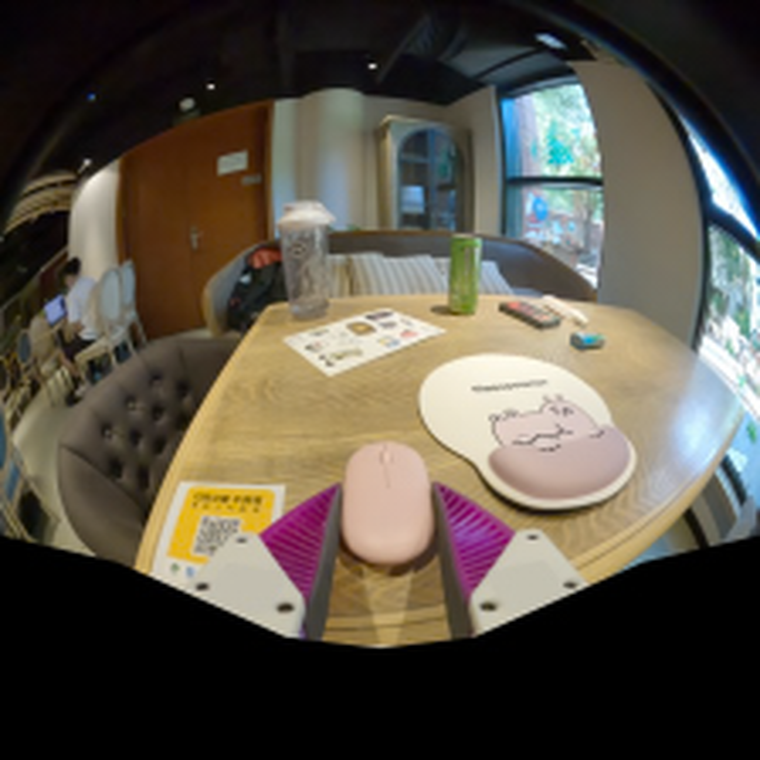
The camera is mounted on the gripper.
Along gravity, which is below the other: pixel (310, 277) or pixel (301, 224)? pixel (310, 277)
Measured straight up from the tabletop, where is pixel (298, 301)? 37 mm
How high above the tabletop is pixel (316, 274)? 83 mm
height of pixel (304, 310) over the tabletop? 20 mm
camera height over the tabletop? 179 mm
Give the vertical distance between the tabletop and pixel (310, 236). 152 mm
